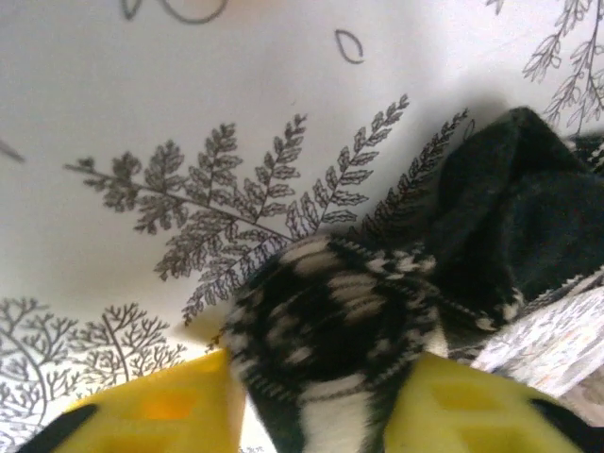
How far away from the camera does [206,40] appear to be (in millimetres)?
46

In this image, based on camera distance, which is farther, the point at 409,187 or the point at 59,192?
the point at 409,187

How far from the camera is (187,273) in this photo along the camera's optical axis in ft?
0.22

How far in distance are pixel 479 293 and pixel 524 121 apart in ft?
0.13

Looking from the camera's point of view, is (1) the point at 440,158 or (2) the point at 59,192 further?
(1) the point at 440,158

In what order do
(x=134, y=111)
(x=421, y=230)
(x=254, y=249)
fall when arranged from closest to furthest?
(x=134, y=111) < (x=254, y=249) < (x=421, y=230)

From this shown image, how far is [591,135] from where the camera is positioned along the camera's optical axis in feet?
0.35

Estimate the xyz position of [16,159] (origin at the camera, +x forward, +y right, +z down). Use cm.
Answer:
(4.4, -3.5, -0.8)

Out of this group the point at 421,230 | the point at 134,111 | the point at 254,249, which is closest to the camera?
the point at 134,111

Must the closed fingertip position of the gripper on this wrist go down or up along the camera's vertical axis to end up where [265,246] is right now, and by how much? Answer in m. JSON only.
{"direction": "up", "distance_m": 0.030}

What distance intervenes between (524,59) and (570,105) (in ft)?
0.10

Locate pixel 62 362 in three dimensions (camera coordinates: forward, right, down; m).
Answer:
(0.067, -0.045, 0.025)

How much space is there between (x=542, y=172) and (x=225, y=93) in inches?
2.81

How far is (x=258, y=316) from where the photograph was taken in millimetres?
77

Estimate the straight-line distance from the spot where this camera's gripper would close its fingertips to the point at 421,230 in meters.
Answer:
0.04

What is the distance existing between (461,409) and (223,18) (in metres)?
0.08

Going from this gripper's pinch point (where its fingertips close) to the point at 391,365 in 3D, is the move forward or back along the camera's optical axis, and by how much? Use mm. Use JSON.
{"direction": "back", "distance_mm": 19}

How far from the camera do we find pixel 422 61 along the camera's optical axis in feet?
0.21

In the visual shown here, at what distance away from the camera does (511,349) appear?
23.2 cm

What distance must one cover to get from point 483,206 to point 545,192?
15 mm

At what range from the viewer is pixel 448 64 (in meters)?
0.07

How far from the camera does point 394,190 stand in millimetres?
81

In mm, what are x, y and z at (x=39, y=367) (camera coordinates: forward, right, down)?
(65, -48, 25)

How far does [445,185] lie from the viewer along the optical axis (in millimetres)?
85

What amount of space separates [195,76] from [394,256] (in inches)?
1.96

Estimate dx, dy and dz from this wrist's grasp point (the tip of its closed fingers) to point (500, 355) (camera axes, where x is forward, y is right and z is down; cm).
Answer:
(13.5, 12.1, 4.6)

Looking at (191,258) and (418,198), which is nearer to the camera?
(191,258)
